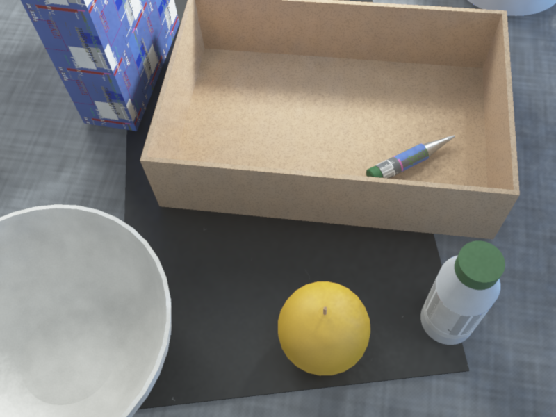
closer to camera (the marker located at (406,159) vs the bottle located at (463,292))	bottle
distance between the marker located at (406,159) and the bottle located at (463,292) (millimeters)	175
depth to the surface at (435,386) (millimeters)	471
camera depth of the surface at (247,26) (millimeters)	615
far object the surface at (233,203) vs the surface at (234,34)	surface at (234,34)
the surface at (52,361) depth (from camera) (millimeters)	486
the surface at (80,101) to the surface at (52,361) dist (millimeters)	243
